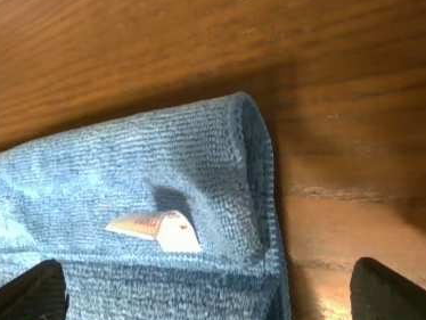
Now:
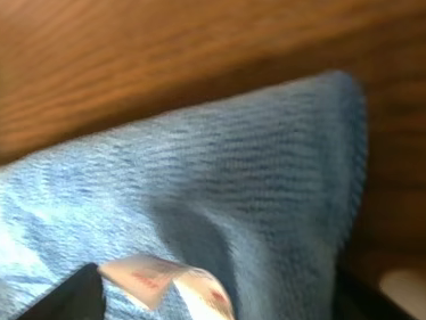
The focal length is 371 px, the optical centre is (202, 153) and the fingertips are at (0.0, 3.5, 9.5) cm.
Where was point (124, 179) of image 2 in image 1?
[106, 160]
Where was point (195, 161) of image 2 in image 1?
[157, 147]
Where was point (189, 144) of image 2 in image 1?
[153, 136]
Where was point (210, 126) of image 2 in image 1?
[165, 125]
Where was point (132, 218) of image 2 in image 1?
[110, 187]
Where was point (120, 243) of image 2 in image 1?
[98, 209]
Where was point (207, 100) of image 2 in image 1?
[162, 107]
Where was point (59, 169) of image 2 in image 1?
[51, 154]
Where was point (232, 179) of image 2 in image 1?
[182, 158]
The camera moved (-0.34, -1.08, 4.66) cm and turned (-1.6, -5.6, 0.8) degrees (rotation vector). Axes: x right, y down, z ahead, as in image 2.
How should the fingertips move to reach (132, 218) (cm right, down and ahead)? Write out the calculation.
Same point in image 1: (110, 187)
Lens distortion: small
With the camera's turn undone = (110, 187) rotated by (1.6, 5.6, -0.8) degrees = (148, 177)
Shift in y = 177 - 218 = -41 px
Pixels from centre = 177 - 153 = 24 px
Depth = (focal length · move down - pixels from centre · move ahead) / shift = (371 · (-1.08) - 24 · 4.66) / (-41) = (-400.68 - 111.84) / (-41) = -512.52 / (-41) = 12.5 cm
Right of the camera = (x - centre x) · depth / focal length = (132 - 202) · 12.5 / 371 = -2.4 cm
Down from the camera = (y - centre y) · depth / focal length = (218 - 153) · 12.5 / 371 = 2.2 cm
From the fingertips = (right, down, depth) - fingertips = (-2.4, 2.2, 12.5) - (0.0, 3.5, 9.5) = (-2.4, -1.3, 3.0) cm
Would closing now pinch that exact spot? no
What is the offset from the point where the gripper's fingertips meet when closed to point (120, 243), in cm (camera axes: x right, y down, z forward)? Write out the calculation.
Same point in image 1: (98, 209)
Lens distortion: small
With the camera's turn undone = (98, 209) rotated by (1.6, 5.6, -0.8) degrees = (137, 198)
Shift in y = 198 - 243 = -45 px
Pixels from centre = 198 - 153 = 45 px
Depth = (focal length · move down - pixels from centre · move ahead) / shift = (371 · (-1.08) - 45 · 4.66) / (-45) = (-400.68 - 209.7) / (-45) = -610.38 / (-45) = 13.6 cm
Right of the camera = (x - centre x) · depth / focal length = (120 - 202) · 13.6 / 371 = -3.0 cm
Down from the camera = (y - centre y) · depth / focal length = (243 - 153) · 13.6 / 371 = 3.3 cm
From the fingertips = (right, down, depth) - fingertips = (-3.0, 3.3, 13.6) - (0.0, 3.5, 9.5) = (-3.0, -0.2, 4.1) cm
Would closing now pinch that exact spot? no
